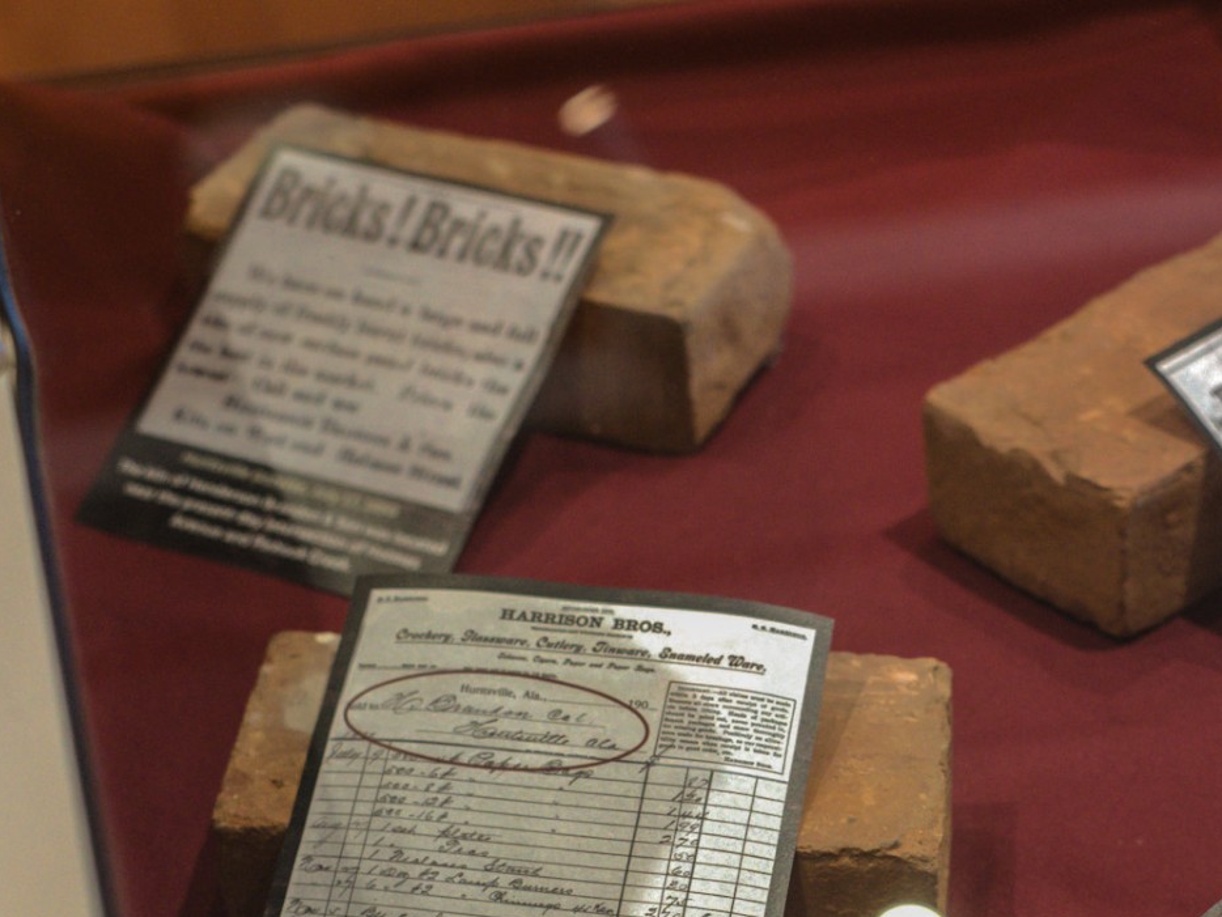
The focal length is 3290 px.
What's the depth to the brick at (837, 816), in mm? 933 mm
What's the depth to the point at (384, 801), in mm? 893 mm
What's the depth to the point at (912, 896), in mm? 943 mm
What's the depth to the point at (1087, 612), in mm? 1087 mm
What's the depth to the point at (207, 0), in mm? 1221 mm
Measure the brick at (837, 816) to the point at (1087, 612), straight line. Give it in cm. 18.7 cm
